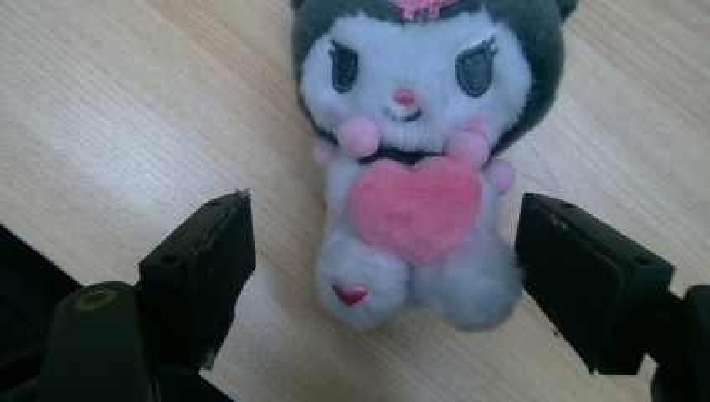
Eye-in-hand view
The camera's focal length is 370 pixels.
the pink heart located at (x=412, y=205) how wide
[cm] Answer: 2.8 centimetres
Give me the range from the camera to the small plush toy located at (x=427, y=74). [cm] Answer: 8.5 centimetres
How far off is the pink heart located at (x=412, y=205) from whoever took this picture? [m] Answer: 0.082 metres
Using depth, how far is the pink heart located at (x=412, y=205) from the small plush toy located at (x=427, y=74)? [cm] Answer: 3.1 centimetres
